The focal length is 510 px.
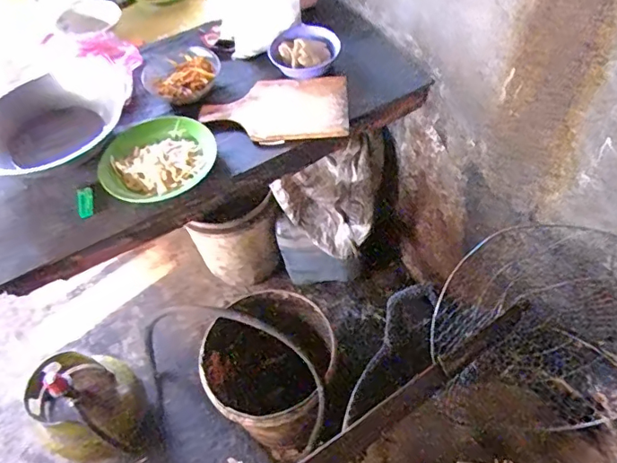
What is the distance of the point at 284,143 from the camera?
1.030 meters

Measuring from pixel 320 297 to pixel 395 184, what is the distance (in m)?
0.476

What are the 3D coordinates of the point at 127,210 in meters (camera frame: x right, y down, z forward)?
(-0.336, -0.039, 0.945)

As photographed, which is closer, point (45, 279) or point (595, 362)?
point (595, 362)

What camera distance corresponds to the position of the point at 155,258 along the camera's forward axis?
191.0 centimetres

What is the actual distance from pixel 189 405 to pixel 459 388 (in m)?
1.126

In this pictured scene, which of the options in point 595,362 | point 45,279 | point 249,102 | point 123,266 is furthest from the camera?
point 123,266

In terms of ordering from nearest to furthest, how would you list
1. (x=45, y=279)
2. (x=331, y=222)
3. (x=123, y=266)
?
1. (x=45, y=279)
2. (x=331, y=222)
3. (x=123, y=266)

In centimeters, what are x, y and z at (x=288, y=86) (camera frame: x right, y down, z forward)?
(-4.4, -31.9, 111.8)

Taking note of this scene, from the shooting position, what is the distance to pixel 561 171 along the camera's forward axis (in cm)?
88.2

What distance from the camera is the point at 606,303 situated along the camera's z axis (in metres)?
0.888

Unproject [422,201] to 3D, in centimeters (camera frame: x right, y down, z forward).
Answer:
(32.2, -8.5, 143.0)

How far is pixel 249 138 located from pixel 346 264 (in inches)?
29.10

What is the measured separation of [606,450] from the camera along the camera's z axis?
0.704 meters

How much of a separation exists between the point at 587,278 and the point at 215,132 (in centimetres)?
75.7

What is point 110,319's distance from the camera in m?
1.763

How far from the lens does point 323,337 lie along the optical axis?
4.139ft

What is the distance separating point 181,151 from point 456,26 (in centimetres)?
59.2

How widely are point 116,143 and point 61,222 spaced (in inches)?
7.46

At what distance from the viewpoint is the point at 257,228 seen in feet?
5.032

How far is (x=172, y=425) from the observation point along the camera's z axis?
1.623 metres

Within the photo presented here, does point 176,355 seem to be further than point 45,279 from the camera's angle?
Yes
